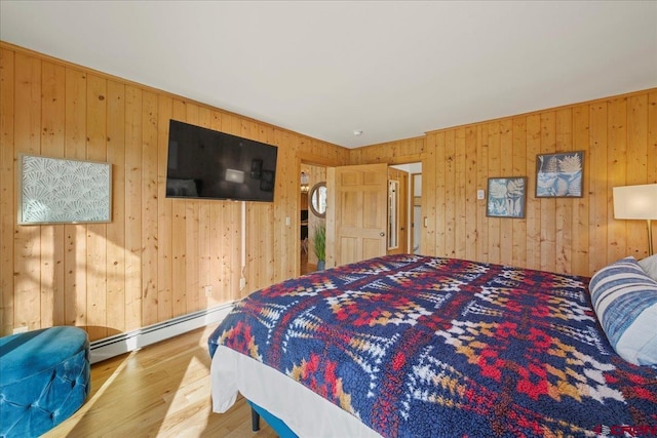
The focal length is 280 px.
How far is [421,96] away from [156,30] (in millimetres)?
2208

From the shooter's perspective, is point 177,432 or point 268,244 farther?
point 268,244

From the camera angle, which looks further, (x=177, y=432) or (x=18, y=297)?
(x=18, y=297)

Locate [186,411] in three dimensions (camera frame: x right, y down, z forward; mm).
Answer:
(-891, 1210, 1731)

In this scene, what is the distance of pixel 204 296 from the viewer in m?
3.00

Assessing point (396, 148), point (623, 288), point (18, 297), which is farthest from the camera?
point (396, 148)

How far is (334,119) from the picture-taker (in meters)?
3.38

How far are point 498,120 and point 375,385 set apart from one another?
3488mm

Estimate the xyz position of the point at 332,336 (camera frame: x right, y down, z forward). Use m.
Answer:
(0.01, 0.46, 1.09)

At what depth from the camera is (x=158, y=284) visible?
2654 mm

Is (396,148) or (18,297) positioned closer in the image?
(18,297)

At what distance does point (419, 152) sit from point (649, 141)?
2256 millimetres

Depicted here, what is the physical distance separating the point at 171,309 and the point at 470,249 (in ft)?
11.4

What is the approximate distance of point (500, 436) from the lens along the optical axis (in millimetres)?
660

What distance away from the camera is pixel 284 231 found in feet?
12.7

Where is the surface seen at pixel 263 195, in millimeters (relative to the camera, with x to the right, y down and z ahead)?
(-812, -294, 3439)

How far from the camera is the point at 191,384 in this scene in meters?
2.00

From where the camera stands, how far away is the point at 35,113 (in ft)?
6.57

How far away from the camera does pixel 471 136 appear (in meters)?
3.50

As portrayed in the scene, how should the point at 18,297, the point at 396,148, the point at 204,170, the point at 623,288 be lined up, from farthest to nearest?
the point at 396,148 > the point at 204,170 > the point at 18,297 > the point at 623,288

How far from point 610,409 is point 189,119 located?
133 inches

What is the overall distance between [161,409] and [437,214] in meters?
3.50

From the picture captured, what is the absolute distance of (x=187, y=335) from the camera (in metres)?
2.78
